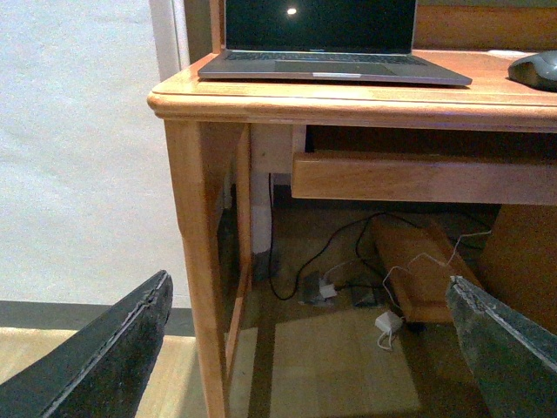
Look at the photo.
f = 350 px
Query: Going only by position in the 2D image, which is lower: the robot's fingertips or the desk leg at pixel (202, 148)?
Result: the robot's fingertips
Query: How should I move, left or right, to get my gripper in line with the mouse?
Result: right
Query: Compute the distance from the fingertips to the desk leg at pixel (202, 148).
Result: 302 mm
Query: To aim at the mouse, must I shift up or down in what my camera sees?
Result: up
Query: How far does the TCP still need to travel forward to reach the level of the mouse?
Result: 334 mm
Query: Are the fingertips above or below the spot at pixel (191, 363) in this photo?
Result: above
